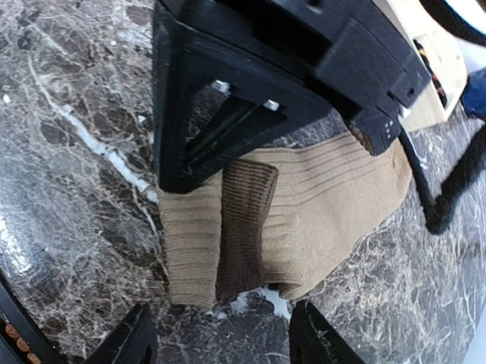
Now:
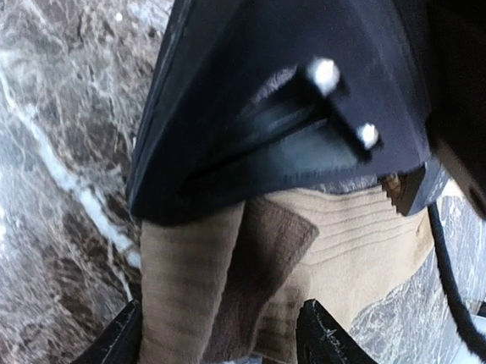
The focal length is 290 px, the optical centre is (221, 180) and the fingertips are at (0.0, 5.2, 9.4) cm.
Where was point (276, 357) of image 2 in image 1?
[285, 279]
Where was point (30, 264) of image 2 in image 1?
[78, 209]
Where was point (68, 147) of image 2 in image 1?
[96, 127]
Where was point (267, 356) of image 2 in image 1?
[278, 281]
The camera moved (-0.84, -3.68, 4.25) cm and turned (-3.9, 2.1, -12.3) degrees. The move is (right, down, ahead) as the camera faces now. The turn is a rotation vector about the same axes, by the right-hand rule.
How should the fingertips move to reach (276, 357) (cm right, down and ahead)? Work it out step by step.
Same point in image 1: (285, 279)
Lens distortion: too large to triangulate
Depth by eye: about 11.3 cm
Right of the camera: about 2.5 cm
Down from the camera: about 8.0 cm
From the fingertips = (right, down, depth) - fingertips = (2.5, 8.0, 11.3) - (0.0, 5.2, 9.4) = (2.5, 2.8, 1.9) cm
Between the fingers? no
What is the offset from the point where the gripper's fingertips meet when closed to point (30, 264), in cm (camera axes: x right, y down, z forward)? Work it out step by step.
Same point in image 1: (78, 209)
Lens distortion: too large to triangulate
Depth by eye: about 7.7 cm
Right of the camera: about -6.2 cm
Down from the camera: about 2.7 cm
From the fingertips = (right, down, depth) - fingertips = (-6.2, 2.7, 7.7) - (0.0, 5.2, 9.4) = (-6.2, -2.5, -1.7) cm
Between the fingers? no
